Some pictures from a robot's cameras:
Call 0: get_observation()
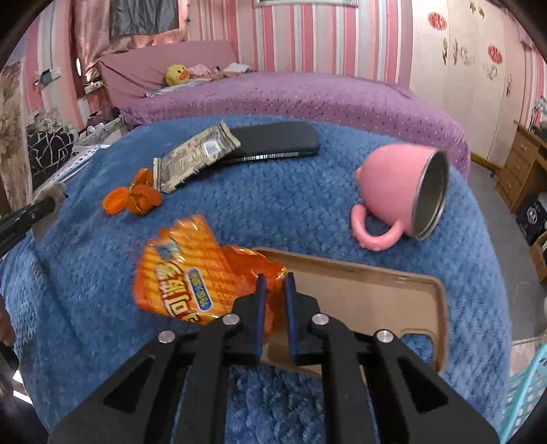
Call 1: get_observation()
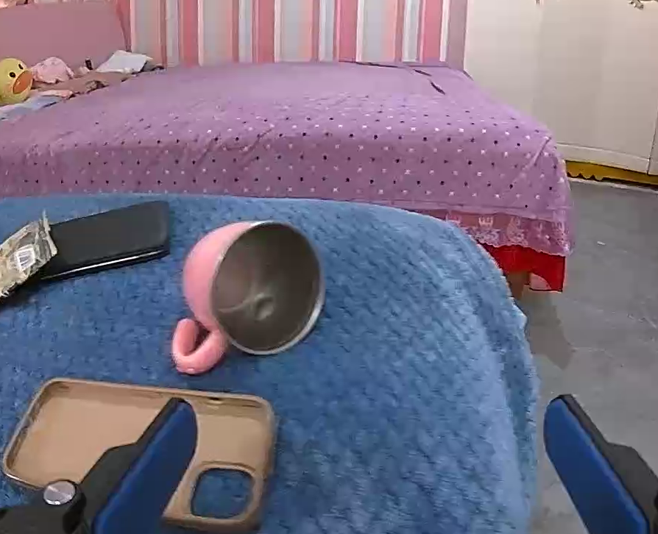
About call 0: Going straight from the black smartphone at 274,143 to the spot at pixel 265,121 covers 0.09 meters.
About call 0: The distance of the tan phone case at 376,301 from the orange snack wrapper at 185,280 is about 0.12 meters.
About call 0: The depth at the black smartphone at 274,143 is 0.26 meters.
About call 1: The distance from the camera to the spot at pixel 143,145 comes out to 0.97 meters.
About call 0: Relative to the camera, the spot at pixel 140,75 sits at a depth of 1.15 meters.
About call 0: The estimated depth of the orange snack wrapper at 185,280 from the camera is 0.11 meters.
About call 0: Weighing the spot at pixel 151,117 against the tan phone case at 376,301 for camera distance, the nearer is the tan phone case at 376,301.
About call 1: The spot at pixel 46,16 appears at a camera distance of 1.87 meters.
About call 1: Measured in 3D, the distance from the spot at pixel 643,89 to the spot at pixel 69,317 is 2.69 meters.
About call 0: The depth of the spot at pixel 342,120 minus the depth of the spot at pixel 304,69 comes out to -1.41 meters.
